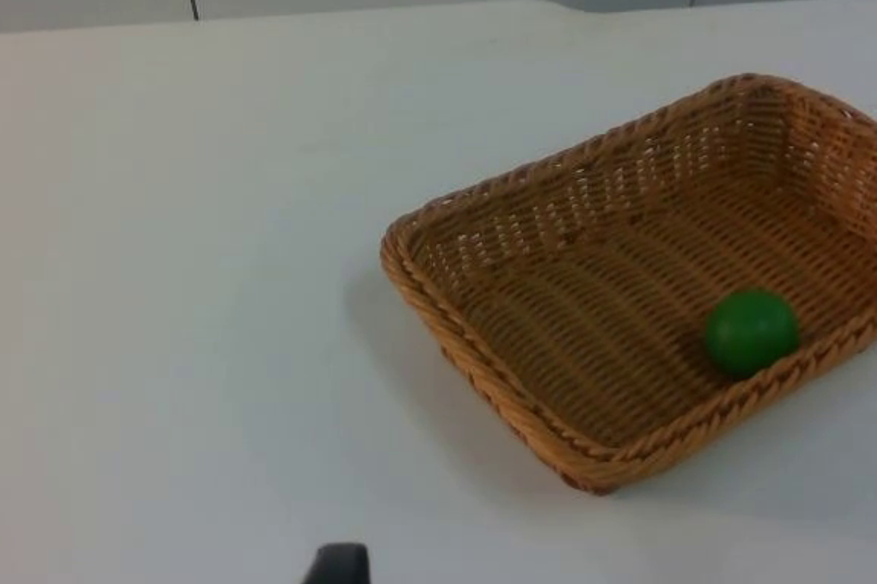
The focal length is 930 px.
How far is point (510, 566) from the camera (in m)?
0.43
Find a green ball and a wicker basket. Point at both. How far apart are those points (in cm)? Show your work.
Green ball: pixel (752, 328), depth: about 46.7 cm
Wicker basket: pixel (566, 279), depth: about 54.3 cm
Difference in the image plane: about 8.3 cm
Depth difference = 54.3 - 46.7 = 7.6 cm
Total distance = sqrt(difference in the image plane^2 + depth difference^2) = sqrt(8.3^2 + 7.6^2) = 11.3 cm
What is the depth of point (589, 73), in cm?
70.2
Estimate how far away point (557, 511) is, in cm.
45.2
